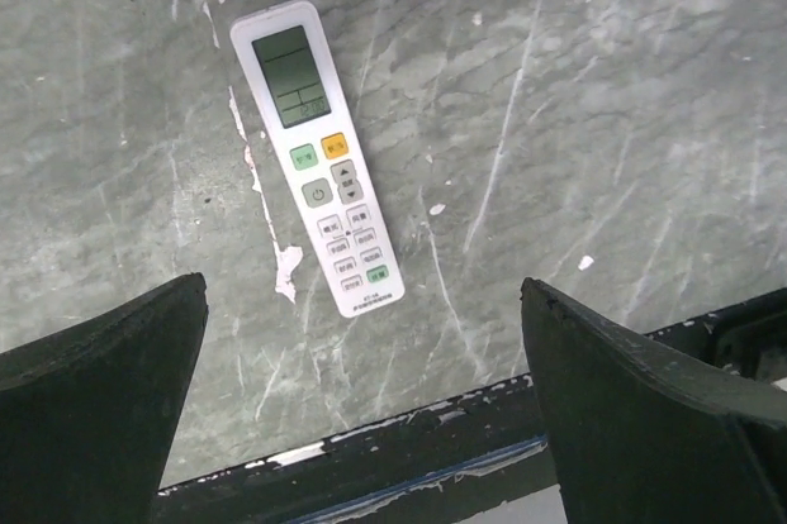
From the jaws, how far left or right is the white remote control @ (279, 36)? Answer in cm.
3.6 cm left
How far in front of the tool tip does the white remote control sit along the gripper's pointing direction, ignoring sideways offset? Answer in cm.
11.2 cm
